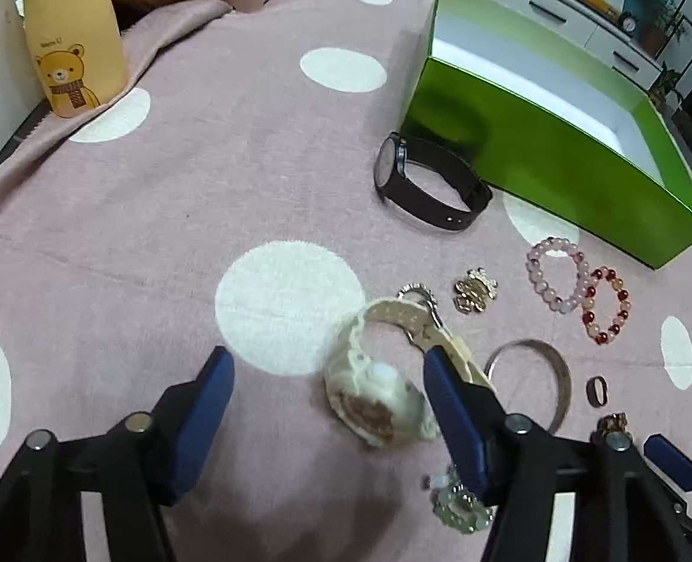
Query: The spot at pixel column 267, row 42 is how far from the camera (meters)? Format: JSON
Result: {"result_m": 0.263}
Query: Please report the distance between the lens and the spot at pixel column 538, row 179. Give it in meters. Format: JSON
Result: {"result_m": 0.216}
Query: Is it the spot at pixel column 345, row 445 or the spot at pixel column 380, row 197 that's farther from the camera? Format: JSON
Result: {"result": "spot at pixel column 380, row 197"}
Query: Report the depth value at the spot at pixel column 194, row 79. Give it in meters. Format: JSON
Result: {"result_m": 0.226}
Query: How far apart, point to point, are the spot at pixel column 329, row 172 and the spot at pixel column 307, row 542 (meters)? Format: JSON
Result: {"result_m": 0.196}
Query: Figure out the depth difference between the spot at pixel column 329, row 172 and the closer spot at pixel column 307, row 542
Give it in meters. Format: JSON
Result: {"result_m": 0.083}
